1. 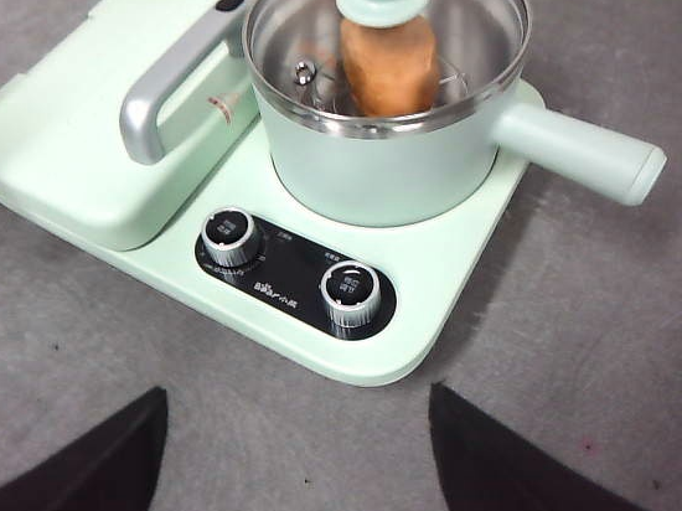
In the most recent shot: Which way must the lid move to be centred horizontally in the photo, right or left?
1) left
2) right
1
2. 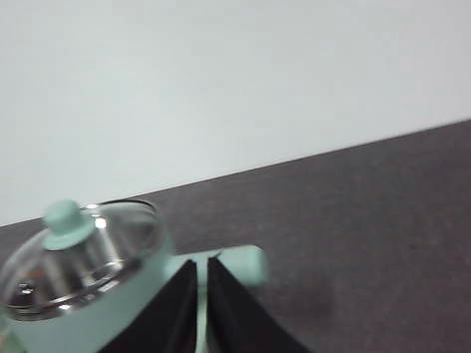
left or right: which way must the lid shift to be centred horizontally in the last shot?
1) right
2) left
1
